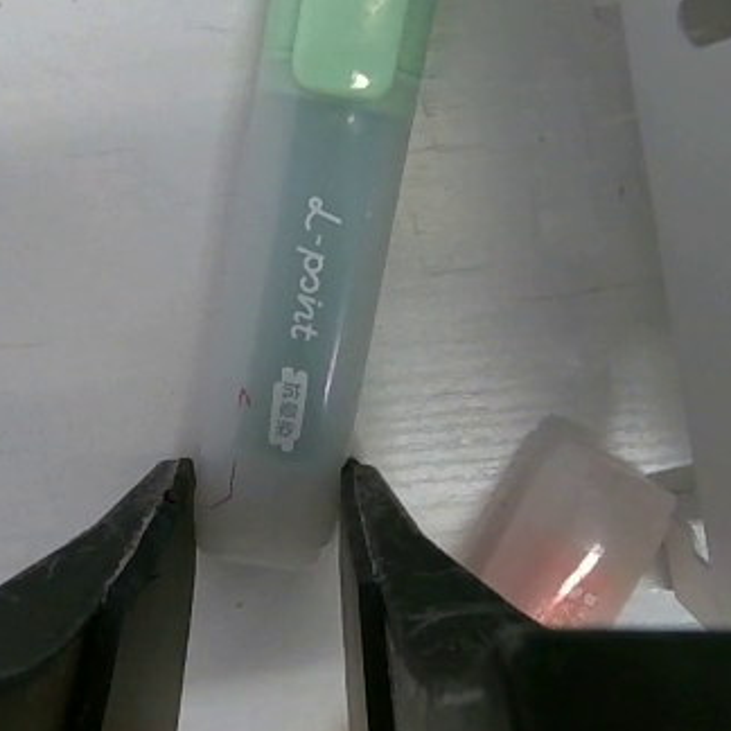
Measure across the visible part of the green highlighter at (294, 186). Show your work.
Physical size ≈ 2.4 cm
Edges: (239, 176), (394, 205)
Apparent size = √((394 − 239)² + (205 − 176)²) = 158 px
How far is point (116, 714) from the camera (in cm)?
8.3
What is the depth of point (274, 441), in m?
0.139
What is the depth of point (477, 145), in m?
0.141
